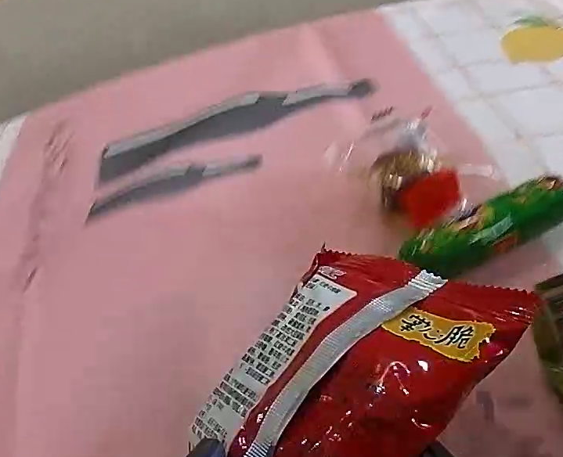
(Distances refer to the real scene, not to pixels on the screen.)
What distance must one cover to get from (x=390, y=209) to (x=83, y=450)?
0.531 ft

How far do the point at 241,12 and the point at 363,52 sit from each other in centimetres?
15.3

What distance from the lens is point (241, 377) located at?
0.14m

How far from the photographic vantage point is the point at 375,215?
0.872 ft

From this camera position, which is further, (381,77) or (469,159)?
(381,77)

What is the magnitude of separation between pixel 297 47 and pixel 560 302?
293 mm

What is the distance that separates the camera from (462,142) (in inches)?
11.54

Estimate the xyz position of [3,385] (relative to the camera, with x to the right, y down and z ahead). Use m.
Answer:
(-0.131, 0.069, 0.244)

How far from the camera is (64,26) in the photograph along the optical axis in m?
0.56

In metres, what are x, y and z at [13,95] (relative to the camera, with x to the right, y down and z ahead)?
(-0.245, -0.128, 0.488)

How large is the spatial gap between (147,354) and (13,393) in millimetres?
69

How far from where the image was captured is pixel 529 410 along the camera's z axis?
18.2 cm

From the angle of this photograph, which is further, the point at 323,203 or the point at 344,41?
the point at 344,41

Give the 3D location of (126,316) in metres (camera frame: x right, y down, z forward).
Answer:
(-0.070, 0.038, 0.255)

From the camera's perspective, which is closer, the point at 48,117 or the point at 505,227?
the point at 505,227

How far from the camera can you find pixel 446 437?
183 millimetres

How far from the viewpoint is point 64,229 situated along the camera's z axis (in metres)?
0.31

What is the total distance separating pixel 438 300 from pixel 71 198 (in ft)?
0.85

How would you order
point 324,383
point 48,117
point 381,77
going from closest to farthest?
1. point 324,383
2. point 381,77
3. point 48,117

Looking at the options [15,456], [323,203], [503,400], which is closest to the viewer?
[503,400]

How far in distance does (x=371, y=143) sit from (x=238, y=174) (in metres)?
0.07

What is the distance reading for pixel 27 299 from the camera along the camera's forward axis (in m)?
0.28

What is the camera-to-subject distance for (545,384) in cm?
18.8
